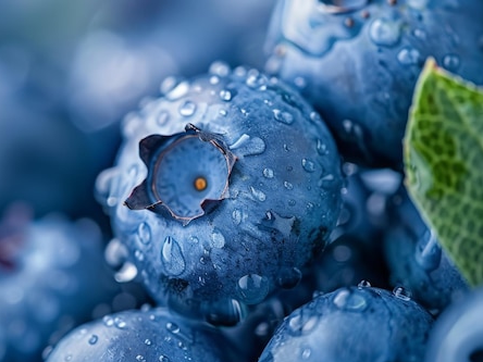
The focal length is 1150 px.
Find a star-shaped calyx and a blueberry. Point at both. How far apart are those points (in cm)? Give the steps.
Star-shaped calyx: pixel (183, 174), depth ≈ 6.7 cm
Blueberry: pixel (221, 192), depth ≈ 6.4 cm
Difference in the image plane ≈ 0.2 cm
Depth difference = 6.7 − 6.4 = 0.3 cm
Total distance = √(difference in the image plane² + depth difference²) = √(0.2² + 0.3²) = 0.4 cm
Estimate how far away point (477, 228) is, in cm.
5.6
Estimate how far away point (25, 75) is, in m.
0.10
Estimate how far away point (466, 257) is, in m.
0.06
